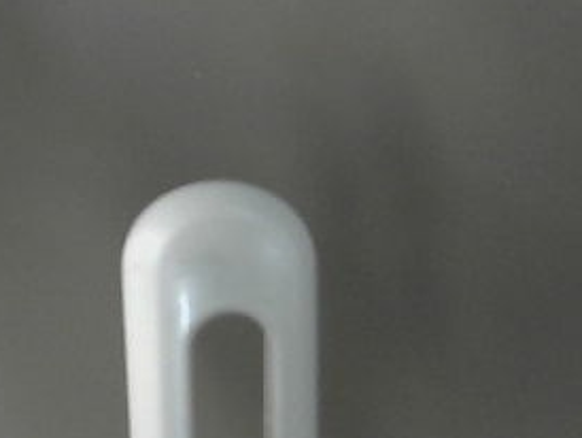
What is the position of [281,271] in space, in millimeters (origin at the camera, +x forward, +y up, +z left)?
(135, -7, 1)

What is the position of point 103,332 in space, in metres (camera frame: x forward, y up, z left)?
(0.225, -0.026, 0.043)

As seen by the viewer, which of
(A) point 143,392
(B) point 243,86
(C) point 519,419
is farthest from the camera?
(B) point 243,86

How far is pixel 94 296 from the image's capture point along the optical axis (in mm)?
227

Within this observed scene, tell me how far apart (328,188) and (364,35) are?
4.0 cm

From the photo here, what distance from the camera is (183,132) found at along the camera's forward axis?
23.8 cm

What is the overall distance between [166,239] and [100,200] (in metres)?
0.105

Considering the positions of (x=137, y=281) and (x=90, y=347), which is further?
(x=90, y=347)

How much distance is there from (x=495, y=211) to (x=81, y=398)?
10.3 cm

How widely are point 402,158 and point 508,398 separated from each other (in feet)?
0.192

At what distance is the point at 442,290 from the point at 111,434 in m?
0.081

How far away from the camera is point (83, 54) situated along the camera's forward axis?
0.243 meters

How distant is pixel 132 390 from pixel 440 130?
4.96 inches

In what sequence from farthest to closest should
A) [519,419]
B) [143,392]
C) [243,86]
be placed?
[243,86], [519,419], [143,392]

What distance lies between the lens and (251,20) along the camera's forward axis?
0.246 meters

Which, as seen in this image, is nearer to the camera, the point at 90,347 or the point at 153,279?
the point at 153,279

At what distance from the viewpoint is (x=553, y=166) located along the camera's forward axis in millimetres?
235

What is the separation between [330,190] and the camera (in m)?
0.234

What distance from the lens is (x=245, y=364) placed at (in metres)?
0.217

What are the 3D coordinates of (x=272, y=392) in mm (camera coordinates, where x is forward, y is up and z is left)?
(138, -24, 3)

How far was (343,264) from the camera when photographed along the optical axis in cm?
22.9

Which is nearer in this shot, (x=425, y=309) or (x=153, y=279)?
(x=153, y=279)

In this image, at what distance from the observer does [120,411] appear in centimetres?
22.0
